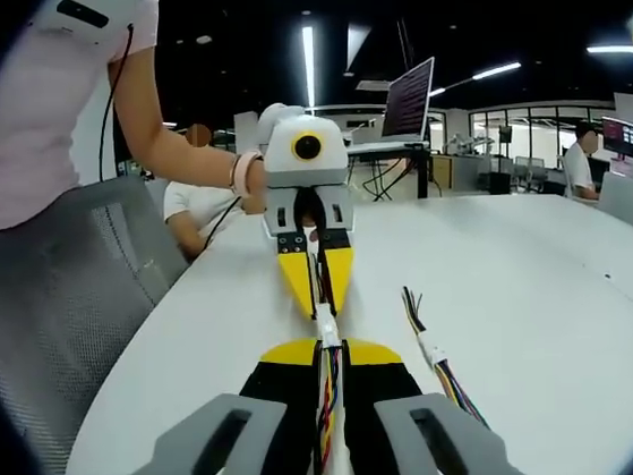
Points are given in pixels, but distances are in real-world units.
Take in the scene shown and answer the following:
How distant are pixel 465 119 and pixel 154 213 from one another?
6.673 metres

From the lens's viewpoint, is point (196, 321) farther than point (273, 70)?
No

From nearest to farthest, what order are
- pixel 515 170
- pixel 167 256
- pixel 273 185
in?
pixel 273 185, pixel 167 256, pixel 515 170

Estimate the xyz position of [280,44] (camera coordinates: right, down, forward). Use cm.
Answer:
(-59.2, -291.4, 274.6)

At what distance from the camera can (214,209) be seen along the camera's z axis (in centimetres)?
83.8

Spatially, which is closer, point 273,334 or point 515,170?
point 273,334

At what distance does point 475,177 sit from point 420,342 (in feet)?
17.278

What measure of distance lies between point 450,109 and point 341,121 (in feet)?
9.448

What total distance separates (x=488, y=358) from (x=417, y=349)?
0.189 feet

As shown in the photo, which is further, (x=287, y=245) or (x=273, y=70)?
(x=273, y=70)

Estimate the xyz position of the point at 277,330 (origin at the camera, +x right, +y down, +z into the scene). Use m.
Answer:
(-0.033, 0.079, 0.193)

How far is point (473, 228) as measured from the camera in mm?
367

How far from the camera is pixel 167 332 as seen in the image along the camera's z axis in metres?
0.188

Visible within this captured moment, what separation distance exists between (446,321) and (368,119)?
604.0cm

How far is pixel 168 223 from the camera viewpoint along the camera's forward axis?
0.767 meters

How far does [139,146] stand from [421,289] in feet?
1.432

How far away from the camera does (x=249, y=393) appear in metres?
0.065

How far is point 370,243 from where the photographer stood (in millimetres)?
353

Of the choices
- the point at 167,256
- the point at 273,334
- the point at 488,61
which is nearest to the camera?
the point at 273,334

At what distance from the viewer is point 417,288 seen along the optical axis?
228 millimetres

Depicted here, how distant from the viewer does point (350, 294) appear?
0.235 metres

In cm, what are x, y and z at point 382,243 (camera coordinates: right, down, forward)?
(9.8, 0.9, 34.9)

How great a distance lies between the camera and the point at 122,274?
8.44 inches
